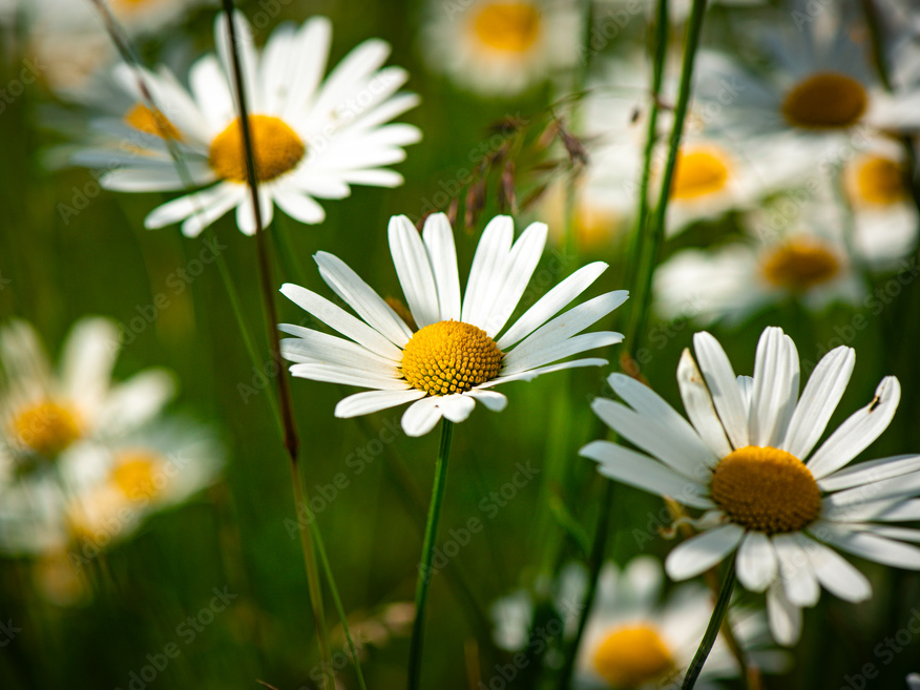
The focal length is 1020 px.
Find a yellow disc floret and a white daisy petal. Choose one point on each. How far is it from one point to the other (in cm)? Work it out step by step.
Yellow disc floret: pixel (766, 489), depth: about 13.3 cm
White daisy petal: pixel (646, 474), depth: about 12.8 cm
Offset across the image: about 1.7 cm
Depth offset = 13.3 - 12.8 = 0.5 cm
Straight-line distance = sqrt(offset across the image^2 + depth offset^2) = sqrt(1.7^2 + 0.5^2) = 1.8 cm
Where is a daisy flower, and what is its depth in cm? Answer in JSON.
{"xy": [446, 323], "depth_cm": 15.0}
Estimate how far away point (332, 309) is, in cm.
15.2
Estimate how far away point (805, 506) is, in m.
0.133
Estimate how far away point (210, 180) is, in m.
0.188
